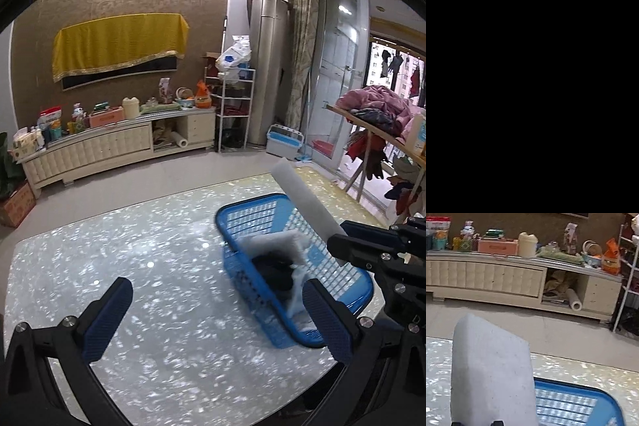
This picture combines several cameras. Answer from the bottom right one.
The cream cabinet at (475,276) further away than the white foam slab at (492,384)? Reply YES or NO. YES.
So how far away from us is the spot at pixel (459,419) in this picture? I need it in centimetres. 10.4 centimetres.
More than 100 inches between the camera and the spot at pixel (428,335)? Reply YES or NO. NO.
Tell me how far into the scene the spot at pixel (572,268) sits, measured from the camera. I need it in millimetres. 1628 millimetres, roughly.
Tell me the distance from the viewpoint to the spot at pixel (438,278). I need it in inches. I'd estimate 64.5 inches.
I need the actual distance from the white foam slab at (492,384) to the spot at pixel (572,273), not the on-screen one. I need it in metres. My estimate is 1.917 metres.
